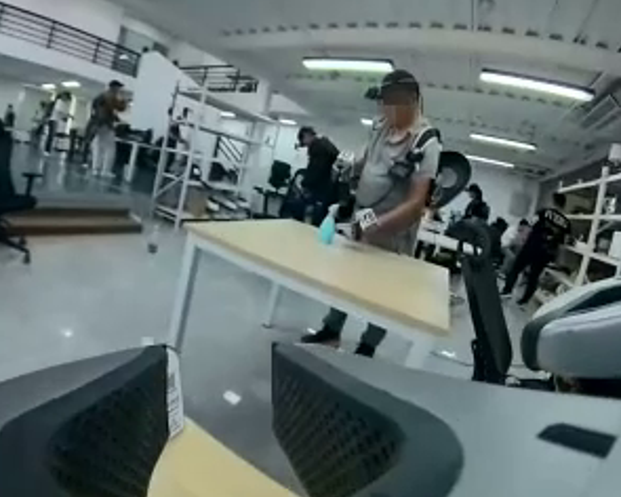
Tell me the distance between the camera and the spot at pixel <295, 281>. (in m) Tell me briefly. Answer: Close to 1.05 meters.
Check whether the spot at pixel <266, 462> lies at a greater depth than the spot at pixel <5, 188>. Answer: No
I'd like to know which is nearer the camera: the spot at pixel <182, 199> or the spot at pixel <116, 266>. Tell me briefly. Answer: Pretty sure it's the spot at pixel <116, 266>.
